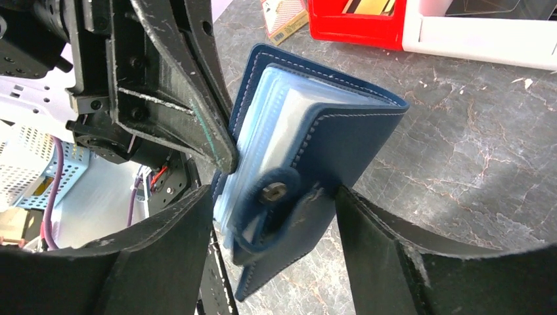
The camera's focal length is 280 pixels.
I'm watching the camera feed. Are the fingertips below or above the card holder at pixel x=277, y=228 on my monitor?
above
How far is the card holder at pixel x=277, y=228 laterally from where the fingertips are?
0.2 cm to the right
